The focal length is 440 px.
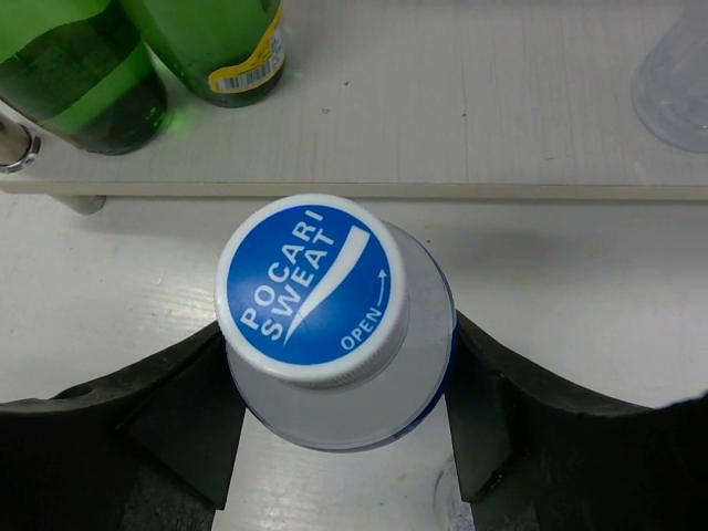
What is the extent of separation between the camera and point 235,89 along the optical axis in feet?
0.716

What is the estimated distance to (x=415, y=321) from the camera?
108mm

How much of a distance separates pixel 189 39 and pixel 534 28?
0.183 metres

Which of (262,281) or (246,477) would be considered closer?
(262,281)

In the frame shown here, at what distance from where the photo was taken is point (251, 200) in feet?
0.958

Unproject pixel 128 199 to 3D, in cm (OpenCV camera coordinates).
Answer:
(-16.1, -4.4, 29.7)

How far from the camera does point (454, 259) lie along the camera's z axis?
0.903 feet

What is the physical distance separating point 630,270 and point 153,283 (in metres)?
0.303

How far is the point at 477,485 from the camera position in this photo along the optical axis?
97mm

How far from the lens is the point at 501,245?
0.907 feet

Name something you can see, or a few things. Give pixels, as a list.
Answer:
- clear Pocari Sweat bottle [332,333]

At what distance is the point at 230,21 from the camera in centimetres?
18.3

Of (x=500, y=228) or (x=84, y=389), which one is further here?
(x=500, y=228)

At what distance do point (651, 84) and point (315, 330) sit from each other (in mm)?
245

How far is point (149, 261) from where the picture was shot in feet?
0.934

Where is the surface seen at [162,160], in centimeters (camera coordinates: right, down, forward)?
(-10.7, -5.5, 23.1)

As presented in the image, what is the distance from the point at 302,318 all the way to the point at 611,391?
239 mm

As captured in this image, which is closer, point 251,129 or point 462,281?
point 251,129
